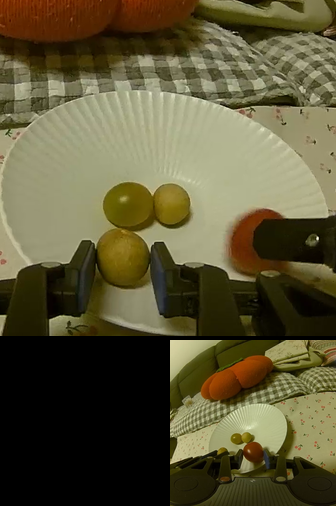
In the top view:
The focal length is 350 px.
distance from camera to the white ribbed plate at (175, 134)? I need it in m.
0.28 meters.
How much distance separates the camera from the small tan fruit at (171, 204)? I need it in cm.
22 centimeters.
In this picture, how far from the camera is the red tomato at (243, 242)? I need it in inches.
7 inches.
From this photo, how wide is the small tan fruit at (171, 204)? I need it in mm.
24 millimeters.
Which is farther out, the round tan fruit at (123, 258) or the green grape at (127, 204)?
The green grape.
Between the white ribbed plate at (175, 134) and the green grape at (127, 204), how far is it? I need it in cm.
9 centimeters.
